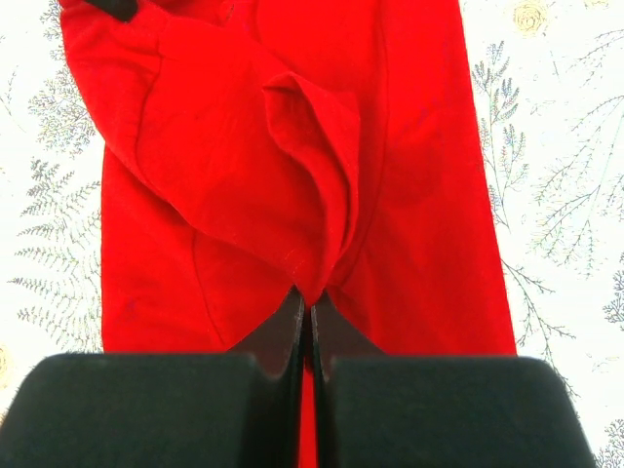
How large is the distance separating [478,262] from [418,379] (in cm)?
19.3

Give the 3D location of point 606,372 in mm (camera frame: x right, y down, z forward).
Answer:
(160, 73, 205)

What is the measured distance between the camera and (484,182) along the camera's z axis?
0.213 metres

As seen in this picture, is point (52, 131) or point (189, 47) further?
point (52, 131)

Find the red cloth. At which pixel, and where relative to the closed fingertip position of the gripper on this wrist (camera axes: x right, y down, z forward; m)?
[244, 175], offset (-0.035, -0.053, 0.056)

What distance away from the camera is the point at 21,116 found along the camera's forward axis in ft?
0.824

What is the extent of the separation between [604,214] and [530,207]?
0.039 m

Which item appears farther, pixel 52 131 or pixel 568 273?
pixel 52 131

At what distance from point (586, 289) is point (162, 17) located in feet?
0.933

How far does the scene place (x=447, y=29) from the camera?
0.218 m

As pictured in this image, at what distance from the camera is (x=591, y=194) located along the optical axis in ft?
0.693

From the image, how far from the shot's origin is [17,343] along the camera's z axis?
0.243 m

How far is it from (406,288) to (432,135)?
0.087m

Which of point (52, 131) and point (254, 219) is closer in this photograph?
point (254, 219)

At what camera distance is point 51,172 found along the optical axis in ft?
0.810

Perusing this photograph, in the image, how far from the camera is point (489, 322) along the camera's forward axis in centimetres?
20.5

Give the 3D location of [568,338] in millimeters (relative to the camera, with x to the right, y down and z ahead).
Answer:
(141, 55, 208)

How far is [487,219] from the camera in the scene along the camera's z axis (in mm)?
211
